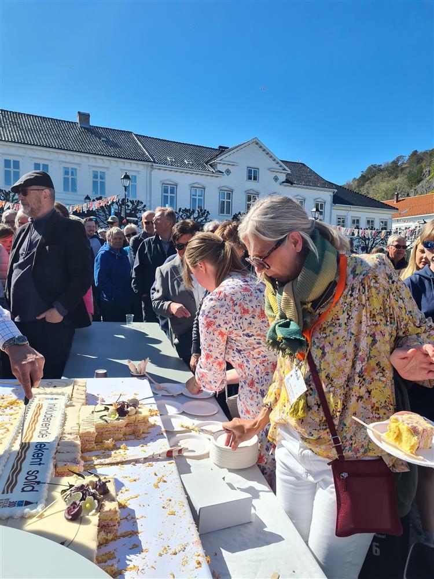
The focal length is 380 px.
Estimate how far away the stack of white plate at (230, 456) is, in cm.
157.7
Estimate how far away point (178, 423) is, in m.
1.93
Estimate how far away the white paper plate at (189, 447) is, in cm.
172.9
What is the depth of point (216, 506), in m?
1.26
